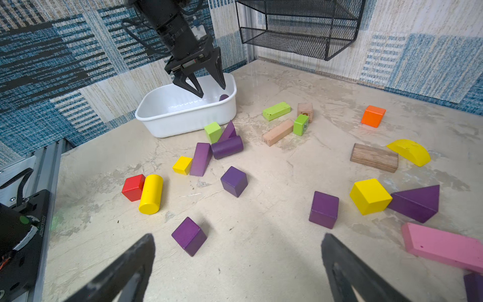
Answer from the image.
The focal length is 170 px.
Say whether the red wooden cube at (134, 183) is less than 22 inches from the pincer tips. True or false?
True.
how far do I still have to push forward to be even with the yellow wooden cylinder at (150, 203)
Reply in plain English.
The yellow wooden cylinder at (150, 203) is 5.5 inches ahead.
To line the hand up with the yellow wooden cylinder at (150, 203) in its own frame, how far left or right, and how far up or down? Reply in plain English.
The alignment correction needed for the yellow wooden cylinder at (150, 203) in the gripper's own frame is 5.6 inches to the left and 4.0 inches down.
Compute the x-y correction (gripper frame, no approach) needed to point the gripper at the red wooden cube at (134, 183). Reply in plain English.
The alignment correction needed for the red wooden cube at (134, 183) in the gripper frame is 7.3 inches to the left and 3.7 inches down.
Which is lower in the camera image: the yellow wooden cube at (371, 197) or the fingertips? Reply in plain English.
The fingertips are lower in the camera image.
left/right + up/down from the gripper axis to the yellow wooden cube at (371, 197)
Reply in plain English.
To center the yellow wooden cube at (371, 197) on the tool axis, the gripper moves 6.5 inches to the right and 2.3 inches down.
